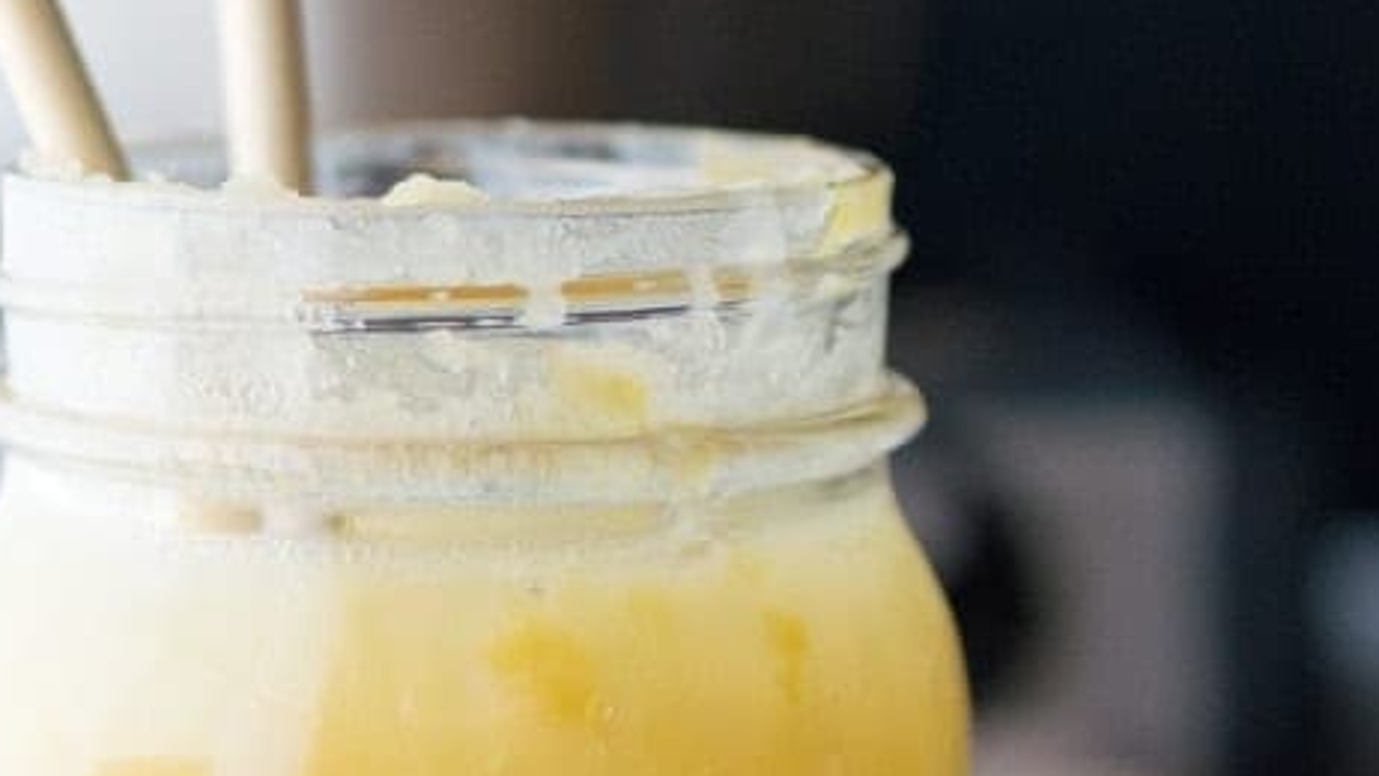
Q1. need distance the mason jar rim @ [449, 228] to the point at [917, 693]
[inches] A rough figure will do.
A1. 2 in.

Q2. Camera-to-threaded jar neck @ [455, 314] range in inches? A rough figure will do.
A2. 17 in.

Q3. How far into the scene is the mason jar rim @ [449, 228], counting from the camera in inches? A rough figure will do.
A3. 17 in.

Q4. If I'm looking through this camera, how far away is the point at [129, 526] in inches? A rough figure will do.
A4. 18 in.

